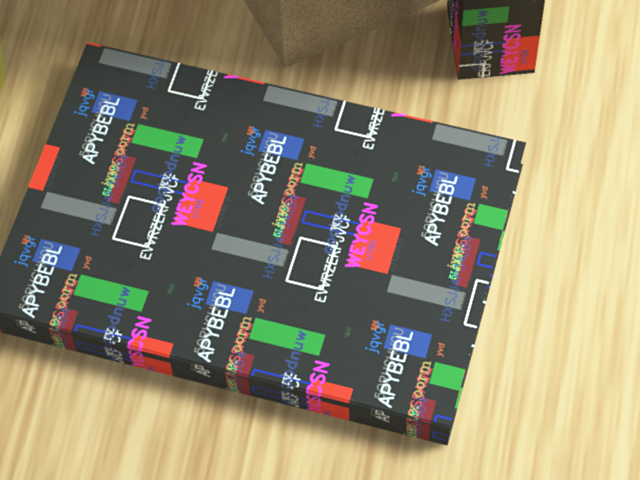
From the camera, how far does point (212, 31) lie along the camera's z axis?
3.196 feet

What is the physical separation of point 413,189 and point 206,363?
131 mm

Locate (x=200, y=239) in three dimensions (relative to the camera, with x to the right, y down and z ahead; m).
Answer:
(-0.056, 0.000, 0.893)

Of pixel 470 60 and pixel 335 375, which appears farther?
pixel 470 60

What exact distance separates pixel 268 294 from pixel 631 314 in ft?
0.560

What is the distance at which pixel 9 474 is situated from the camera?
0.863 m

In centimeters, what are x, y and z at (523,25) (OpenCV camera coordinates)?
(9.8, -10.3, 91.9)

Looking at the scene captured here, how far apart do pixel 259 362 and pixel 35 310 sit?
0.351ft

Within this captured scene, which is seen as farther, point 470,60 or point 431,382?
point 470,60

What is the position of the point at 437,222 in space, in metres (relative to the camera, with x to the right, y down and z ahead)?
(0.055, -0.008, 0.895)

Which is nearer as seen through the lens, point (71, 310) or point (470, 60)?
point (71, 310)

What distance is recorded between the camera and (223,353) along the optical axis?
865mm

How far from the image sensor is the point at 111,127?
923mm

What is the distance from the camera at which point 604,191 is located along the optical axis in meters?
0.926

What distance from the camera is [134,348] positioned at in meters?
0.868

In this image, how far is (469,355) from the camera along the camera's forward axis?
0.885 meters

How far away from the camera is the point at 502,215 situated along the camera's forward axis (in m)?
0.896

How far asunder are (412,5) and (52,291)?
24.0 centimetres

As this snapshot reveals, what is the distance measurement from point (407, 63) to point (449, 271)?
13.2 cm

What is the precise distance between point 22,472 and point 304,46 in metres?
0.256

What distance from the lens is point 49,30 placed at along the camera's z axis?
0.976m
